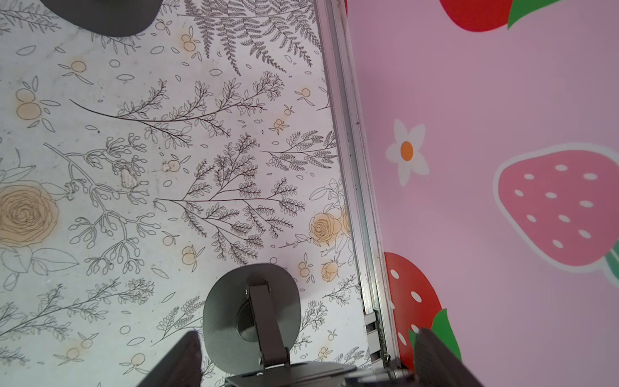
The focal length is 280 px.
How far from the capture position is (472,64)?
0.204m

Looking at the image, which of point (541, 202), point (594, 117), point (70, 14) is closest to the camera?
point (594, 117)

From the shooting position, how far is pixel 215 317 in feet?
0.741

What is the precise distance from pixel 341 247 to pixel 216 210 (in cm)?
12.2

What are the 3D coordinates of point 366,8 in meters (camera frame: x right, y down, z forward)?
(0.062, -0.189, 0.301)

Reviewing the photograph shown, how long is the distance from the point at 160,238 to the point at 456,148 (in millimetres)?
243

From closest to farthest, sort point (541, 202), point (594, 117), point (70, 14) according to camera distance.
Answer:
1. point (594, 117)
2. point (541, 202)
3. point (70, 14)

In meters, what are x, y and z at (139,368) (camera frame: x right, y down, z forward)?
(-0.124, 0.119, 0.205)

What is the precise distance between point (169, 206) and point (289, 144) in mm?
112

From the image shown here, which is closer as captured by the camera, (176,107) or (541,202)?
(541,202)

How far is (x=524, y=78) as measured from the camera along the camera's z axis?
17.5 centimetres

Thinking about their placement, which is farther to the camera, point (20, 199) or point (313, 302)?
point (313, 302)

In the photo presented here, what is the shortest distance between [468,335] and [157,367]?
25.5cm

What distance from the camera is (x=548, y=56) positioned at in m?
0.161

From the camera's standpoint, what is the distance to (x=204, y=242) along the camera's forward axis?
0.743 feet

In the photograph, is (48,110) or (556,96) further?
(48,110)

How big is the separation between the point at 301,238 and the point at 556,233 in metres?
0.181

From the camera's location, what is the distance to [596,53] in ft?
0.468

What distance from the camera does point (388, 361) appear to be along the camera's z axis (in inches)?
13.37

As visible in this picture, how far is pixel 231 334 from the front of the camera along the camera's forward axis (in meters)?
0.229

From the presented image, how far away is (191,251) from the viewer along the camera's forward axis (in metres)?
0.222

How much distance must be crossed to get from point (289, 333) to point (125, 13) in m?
0.275

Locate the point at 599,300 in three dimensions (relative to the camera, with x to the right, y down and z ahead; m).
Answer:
(0.162, 0.056, 0.157)
